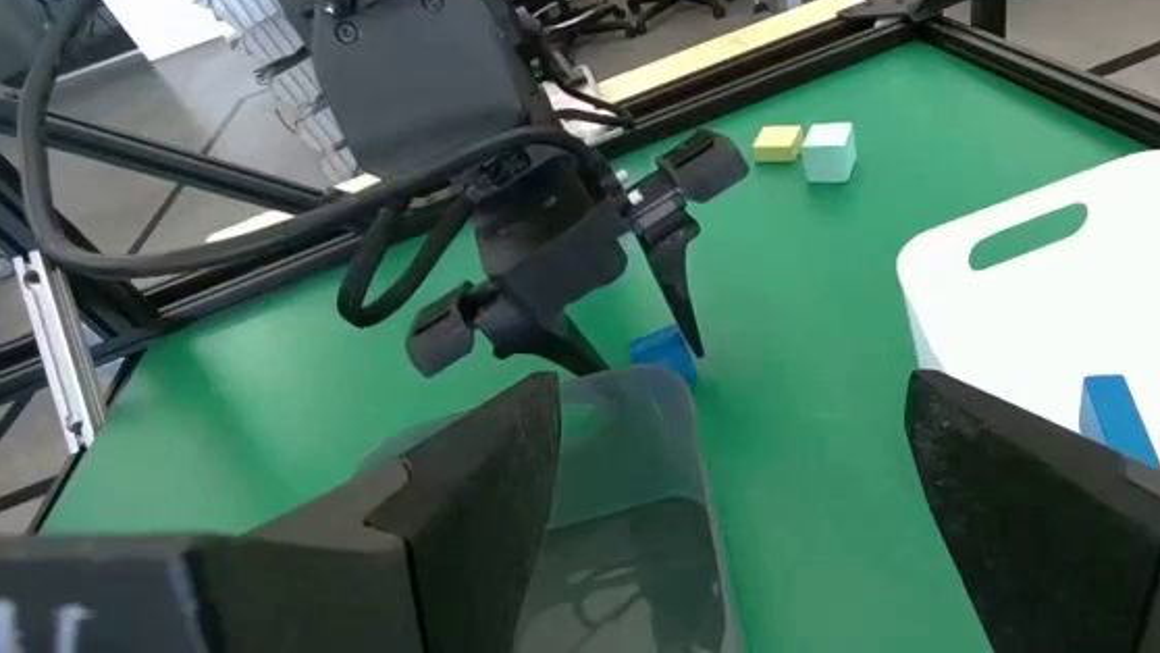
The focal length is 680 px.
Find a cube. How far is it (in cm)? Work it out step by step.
Location: (826, 146)
Endpoints: (829, 123), (829, 181)
Apparent size = 181 - 123 = 58 px
Physical size ≈ 3.9 cm
Distance = focal length * physical size / apparent size = 680 * 3.9 / 58 = 45.7 cm
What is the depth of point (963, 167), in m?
0.436
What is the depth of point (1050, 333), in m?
0.305
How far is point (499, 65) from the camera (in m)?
0.218
